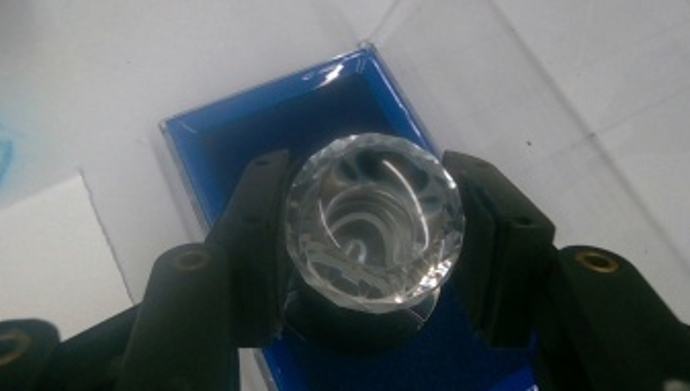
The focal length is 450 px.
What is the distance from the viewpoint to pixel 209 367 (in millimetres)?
53

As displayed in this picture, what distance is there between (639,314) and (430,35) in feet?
0.54

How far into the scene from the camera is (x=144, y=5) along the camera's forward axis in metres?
0.19

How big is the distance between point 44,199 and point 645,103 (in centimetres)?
25.0

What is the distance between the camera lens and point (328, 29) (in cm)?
19.3

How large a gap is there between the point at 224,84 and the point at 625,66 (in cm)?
18.2

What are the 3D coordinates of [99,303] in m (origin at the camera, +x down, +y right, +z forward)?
(0.036, -0.081, 0.145)

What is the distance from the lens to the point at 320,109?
0.16 metres

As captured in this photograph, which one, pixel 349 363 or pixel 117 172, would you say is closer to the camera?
pixel 349 363

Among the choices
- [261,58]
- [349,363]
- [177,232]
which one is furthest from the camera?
[261,58]

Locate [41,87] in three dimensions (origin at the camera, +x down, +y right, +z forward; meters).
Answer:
(-0.043, -0.119, 0.168)

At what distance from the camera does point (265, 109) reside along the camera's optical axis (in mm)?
160

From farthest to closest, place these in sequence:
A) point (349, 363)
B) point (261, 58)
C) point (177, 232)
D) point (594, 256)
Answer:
1. point (261, 58)
2. point (177, 232)
3. point (349, 363)
4. point (594, 256)

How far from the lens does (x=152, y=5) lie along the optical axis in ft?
0.61

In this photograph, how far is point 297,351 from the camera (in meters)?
0.14

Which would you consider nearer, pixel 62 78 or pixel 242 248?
pixel 242 248

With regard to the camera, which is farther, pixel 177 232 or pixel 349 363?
pixel 177 232

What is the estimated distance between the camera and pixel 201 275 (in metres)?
0.07

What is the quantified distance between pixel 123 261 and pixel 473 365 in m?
0.12

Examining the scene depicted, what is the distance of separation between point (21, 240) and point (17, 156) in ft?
0.11

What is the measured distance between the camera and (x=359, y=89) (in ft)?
0.55

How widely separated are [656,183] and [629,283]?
15.0 cm

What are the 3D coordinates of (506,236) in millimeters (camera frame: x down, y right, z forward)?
(7, 27, 76)
